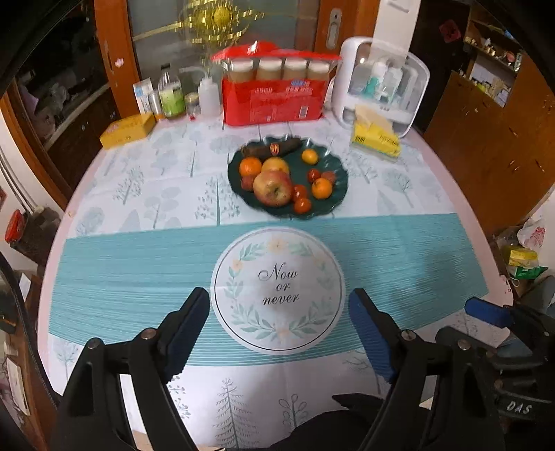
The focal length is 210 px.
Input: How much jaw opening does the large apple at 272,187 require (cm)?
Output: 6.5
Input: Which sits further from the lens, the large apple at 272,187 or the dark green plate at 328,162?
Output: dark green plate
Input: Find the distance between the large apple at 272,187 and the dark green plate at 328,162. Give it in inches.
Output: 7.2
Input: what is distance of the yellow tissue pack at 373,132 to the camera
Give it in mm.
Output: 456
